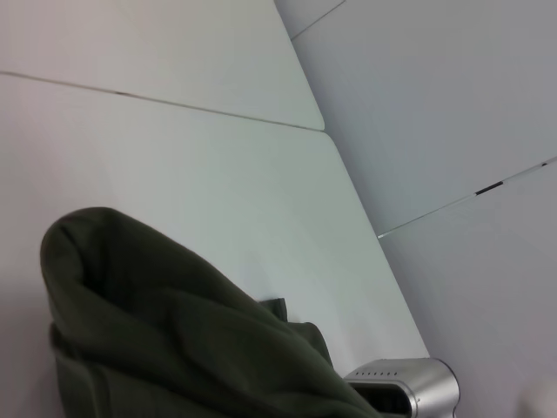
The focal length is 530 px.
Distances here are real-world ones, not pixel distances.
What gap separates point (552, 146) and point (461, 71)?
169mm

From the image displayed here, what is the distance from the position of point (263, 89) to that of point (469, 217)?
0.37 meters

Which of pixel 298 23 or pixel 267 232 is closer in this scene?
pixel 267 232

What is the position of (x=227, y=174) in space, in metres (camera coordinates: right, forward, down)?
(-0.050, 0.590, -0.042)

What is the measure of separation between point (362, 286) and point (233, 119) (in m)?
0.29

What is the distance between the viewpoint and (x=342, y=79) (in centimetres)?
90.1

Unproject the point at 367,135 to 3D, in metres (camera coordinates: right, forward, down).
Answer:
(0.159, 0.889, -0.129)

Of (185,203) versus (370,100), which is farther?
(370,100)

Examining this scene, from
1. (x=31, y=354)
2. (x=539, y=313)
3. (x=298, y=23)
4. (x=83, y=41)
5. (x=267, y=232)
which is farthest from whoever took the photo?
(x=298, y=23)

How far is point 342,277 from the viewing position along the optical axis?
708mm

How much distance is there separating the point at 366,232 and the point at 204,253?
405mm

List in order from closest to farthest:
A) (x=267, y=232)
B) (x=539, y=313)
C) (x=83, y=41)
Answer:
(x=83, y=41), (x=267, y=232), (x=539, y=313)

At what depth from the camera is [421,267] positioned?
2.838 ft

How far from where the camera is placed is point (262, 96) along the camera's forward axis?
29.36 inches

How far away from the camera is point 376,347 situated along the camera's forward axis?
0.70 metres

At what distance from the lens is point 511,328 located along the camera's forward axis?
80.6 cm

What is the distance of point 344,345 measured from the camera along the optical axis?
2.086 feet

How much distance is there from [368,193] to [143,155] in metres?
0.49

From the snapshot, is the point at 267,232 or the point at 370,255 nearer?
the point at 267,232

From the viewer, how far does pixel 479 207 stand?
0.81 m

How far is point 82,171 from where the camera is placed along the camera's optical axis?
1.386 feet

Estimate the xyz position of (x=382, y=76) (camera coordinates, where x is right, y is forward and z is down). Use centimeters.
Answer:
(17.9, 86.6, -22.2)

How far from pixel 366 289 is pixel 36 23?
20.55 inches
